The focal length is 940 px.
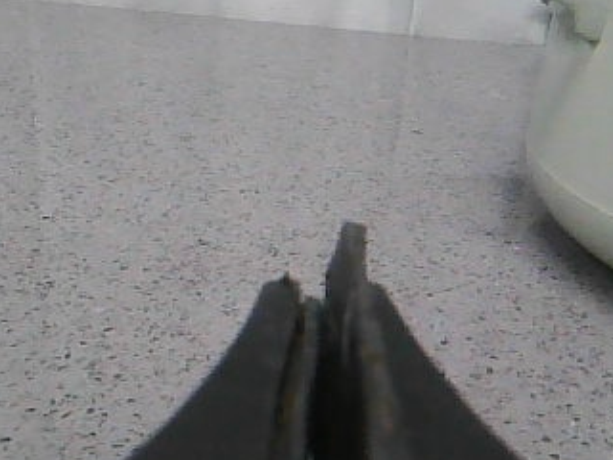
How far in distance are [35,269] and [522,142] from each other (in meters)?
0.292

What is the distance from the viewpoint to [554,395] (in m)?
0.300

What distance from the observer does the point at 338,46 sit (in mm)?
710

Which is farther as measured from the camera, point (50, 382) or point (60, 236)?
point (60, 236)

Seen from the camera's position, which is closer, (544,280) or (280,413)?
(280,413)

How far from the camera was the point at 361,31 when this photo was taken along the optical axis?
2.543 ft

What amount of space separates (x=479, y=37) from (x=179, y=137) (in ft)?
1.203

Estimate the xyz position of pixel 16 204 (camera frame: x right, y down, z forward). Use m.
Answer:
(-0.122, -0.011, 0.402)

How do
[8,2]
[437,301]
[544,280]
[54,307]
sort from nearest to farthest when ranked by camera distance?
[54,307]
[437,301]
[544,280]
[8,2]

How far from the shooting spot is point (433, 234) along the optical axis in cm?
40.5

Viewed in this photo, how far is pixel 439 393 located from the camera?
0.094 metres

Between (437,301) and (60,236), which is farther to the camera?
(60,236)

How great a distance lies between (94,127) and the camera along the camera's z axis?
0.498m

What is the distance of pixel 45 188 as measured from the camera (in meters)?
0.419

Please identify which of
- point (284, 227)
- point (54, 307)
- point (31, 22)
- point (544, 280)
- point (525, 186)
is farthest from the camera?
point (31, 22)

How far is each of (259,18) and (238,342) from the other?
69.2 cm

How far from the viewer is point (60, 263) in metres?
0.357

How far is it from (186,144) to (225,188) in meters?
0.060

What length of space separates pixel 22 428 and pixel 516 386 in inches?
5.86

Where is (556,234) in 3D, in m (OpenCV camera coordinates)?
(0.110, 0.002, 0.414)

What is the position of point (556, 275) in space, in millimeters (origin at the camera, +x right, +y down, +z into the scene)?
(100, 18, 378)

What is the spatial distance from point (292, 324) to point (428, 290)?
24.8 cm

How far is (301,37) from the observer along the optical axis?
2.408 ft
